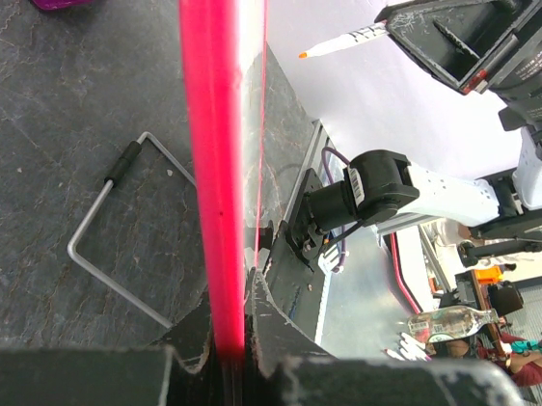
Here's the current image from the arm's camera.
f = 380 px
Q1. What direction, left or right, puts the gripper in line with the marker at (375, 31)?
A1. right

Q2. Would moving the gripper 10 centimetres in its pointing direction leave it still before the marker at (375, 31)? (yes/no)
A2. yes

